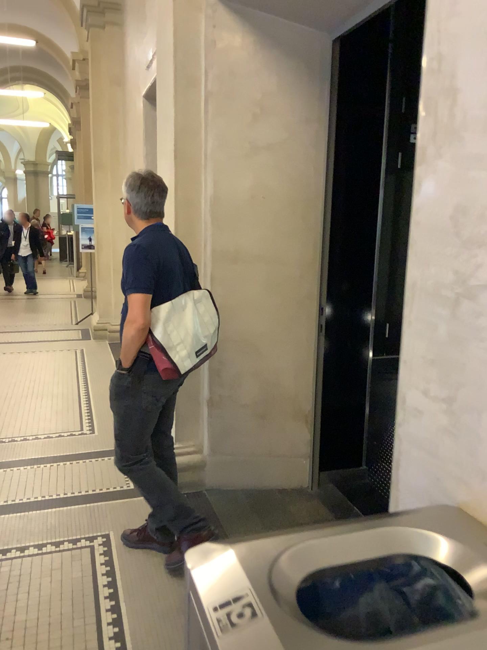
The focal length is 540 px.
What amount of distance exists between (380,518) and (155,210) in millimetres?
1690

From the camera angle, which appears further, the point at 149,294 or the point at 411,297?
the point at 149,294

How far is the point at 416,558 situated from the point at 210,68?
261cm

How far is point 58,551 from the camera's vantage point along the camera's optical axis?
102 inches

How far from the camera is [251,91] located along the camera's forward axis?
9.36 feet

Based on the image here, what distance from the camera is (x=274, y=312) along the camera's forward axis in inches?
121

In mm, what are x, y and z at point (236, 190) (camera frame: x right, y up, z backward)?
(-47, 724, -2945)

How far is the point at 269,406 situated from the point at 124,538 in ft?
3.49

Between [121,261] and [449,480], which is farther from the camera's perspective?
[121,261]

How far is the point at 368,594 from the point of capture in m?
0.98

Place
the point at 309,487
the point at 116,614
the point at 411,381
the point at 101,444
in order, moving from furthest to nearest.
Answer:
the point at 101,444
the point at 309,487
the point at 116,614
the point at 411,381

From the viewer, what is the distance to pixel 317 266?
9.94 ft

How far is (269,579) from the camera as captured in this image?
844mm

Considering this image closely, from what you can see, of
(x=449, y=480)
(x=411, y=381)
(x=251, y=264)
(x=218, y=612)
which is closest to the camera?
(x=218, y=612)

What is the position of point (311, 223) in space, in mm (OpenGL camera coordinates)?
(374, 552, -2988)

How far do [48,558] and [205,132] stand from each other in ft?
7.46

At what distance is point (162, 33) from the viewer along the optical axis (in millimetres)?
2994

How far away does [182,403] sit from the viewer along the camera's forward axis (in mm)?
3156

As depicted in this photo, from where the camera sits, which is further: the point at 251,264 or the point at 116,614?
the point at 251,264

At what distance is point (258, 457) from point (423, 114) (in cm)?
245

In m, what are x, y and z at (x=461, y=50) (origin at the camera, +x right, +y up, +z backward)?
(0.42, 0.53, -1.05)

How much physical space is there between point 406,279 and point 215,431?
7.03 feet

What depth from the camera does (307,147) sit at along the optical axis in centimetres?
292
